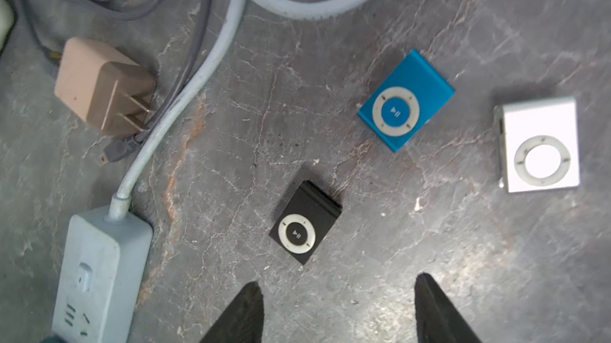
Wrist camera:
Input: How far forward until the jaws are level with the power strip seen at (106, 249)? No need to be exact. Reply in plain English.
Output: Along the gripper's pointing direction, the power strip seen at (106, 249) lies ahead of the fingertips by 62 mm.
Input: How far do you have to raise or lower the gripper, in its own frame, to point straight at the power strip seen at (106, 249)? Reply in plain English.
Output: The gripper's vertical error to the power strip seen at (106, 249), expressed in its own frame, is 40 mm down.
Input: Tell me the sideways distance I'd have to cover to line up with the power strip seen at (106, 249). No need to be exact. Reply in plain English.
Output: The left/right displacement of the power strip seen at (106, 249) relative to the tool tip is 149 mm left.
